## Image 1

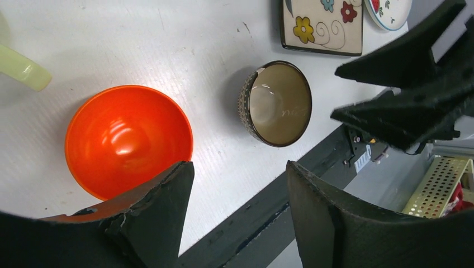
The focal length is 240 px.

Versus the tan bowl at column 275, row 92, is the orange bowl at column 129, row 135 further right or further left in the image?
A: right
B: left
B: left
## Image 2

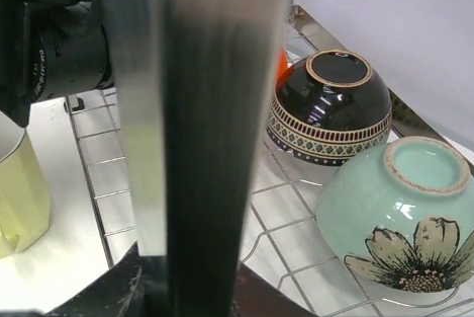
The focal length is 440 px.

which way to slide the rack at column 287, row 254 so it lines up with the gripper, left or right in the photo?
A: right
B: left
B: left
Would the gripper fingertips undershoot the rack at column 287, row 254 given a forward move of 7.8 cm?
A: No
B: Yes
B: Yes
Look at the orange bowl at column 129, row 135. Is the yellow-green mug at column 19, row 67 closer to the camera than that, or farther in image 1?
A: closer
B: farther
A: closer
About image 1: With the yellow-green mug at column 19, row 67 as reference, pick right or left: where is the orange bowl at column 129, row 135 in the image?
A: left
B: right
B: right
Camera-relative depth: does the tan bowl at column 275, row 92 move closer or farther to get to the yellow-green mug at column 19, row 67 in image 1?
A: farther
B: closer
B: closer
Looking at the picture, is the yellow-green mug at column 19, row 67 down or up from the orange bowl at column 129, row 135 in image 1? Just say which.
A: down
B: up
B: up
